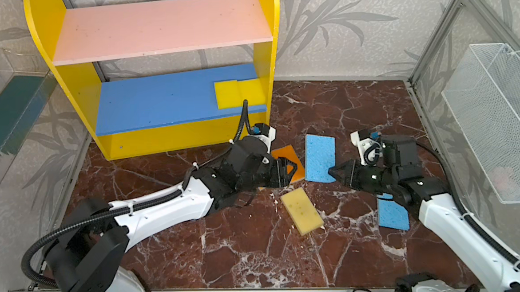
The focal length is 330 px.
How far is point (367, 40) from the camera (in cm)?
116.2
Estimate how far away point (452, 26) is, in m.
1.059
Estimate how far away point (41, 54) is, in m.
0.684
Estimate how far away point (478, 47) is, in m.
0.816
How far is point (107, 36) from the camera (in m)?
0.759
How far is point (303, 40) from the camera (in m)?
1.153
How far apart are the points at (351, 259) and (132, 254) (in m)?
0.560
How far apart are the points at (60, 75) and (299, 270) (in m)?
0.735
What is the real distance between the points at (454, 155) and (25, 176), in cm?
127.7
